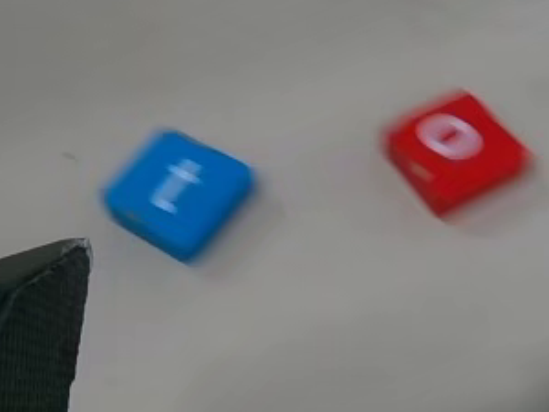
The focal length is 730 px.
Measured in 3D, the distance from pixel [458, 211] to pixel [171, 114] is 8.9 cm.
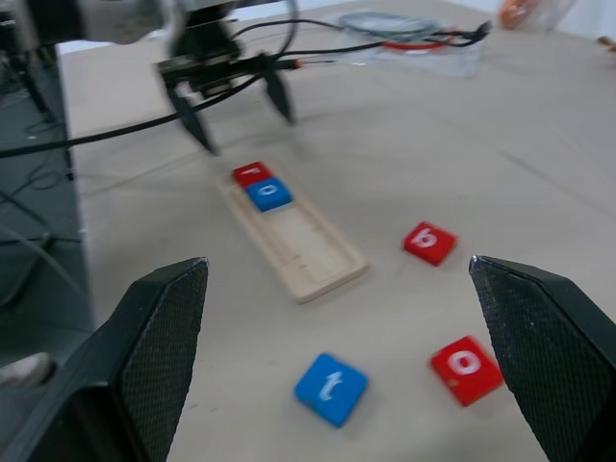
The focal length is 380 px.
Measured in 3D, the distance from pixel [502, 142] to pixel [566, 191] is 8.6 cm.
